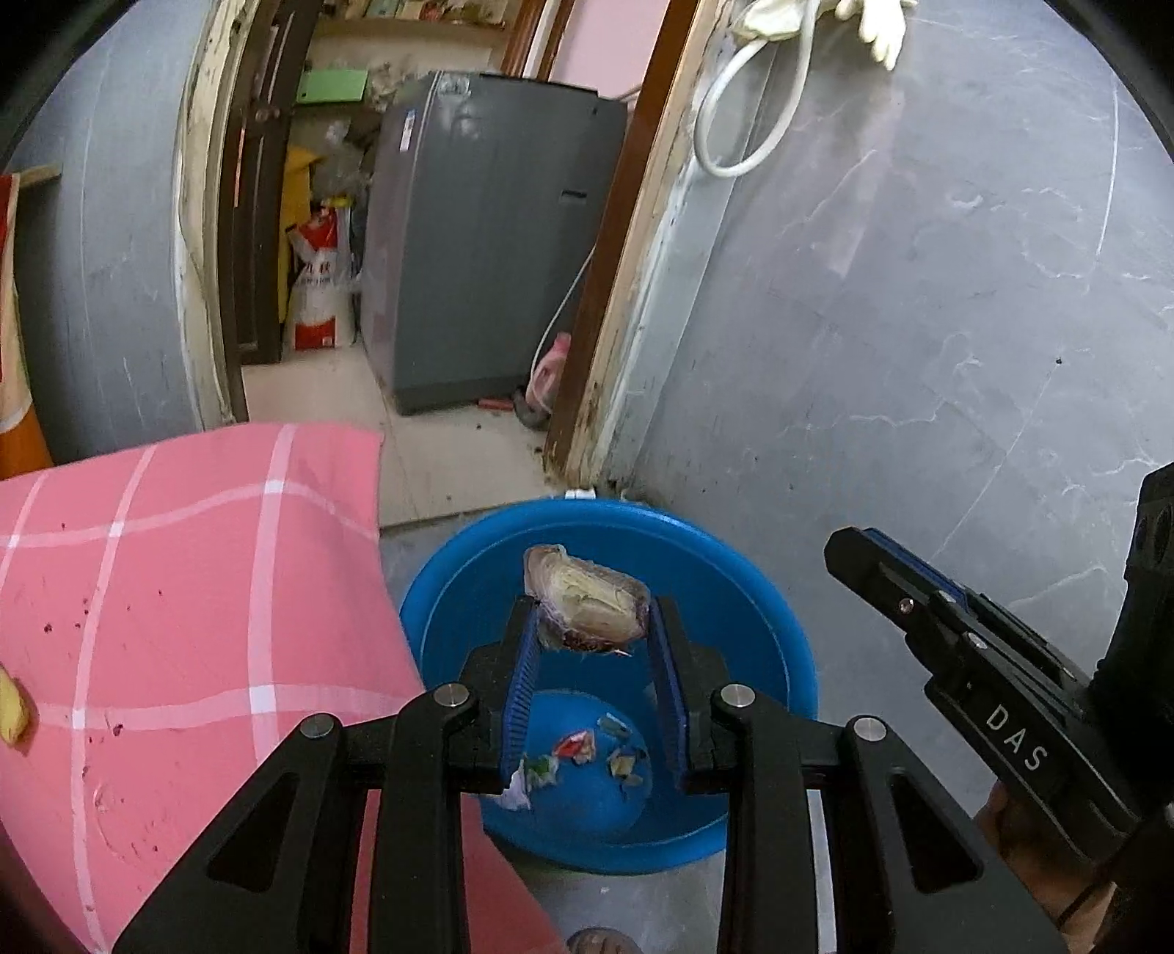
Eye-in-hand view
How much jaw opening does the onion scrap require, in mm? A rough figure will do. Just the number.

33

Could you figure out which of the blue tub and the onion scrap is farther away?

blue tub

